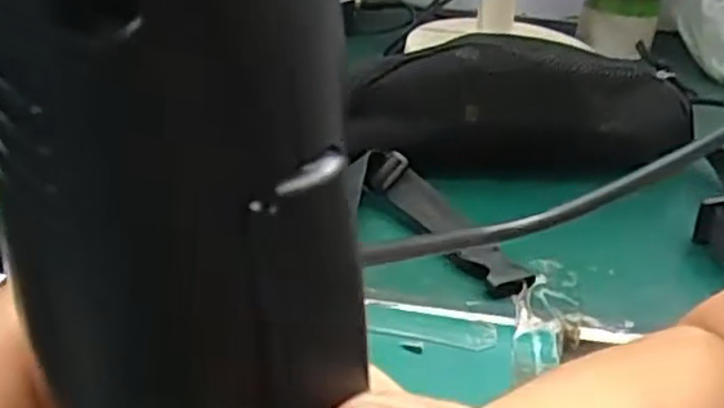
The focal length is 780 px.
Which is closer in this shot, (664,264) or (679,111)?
(664,264)

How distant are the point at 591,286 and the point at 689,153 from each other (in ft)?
0.58

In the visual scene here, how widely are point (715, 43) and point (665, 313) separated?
46.3cm

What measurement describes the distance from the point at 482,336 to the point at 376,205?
139 mm

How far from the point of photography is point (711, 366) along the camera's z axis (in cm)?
27.6

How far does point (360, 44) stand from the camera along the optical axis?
2.819ft

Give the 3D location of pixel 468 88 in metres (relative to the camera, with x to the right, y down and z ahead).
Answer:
(0.077, -0.085, 0.570)

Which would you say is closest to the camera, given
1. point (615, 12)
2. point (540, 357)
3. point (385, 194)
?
point (540, 357)

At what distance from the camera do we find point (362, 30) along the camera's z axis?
2.803ft

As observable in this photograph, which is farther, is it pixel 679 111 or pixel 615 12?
pixel 615 12

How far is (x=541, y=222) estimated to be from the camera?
0.28 metres

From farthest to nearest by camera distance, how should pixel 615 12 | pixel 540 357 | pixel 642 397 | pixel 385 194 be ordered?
pixel 615 12 > pixel 385 194 > pixel 540 357 > pixel 642 397

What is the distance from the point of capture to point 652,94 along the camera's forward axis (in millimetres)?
598

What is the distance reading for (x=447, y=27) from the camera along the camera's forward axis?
821 millimetres

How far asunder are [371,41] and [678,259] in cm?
45.4

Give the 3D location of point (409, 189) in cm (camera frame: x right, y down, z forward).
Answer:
(3.2, -1.0, 52.9)

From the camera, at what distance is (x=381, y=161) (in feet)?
1.76

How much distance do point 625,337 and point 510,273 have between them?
73 millimetres

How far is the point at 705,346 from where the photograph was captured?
0.29 metres

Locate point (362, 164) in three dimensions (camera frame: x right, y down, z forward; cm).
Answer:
(0.0, -2.7, 53.3)

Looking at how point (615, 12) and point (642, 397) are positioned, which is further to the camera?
point (615, 12)

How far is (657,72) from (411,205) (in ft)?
0.75

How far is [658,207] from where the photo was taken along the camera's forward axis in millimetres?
614
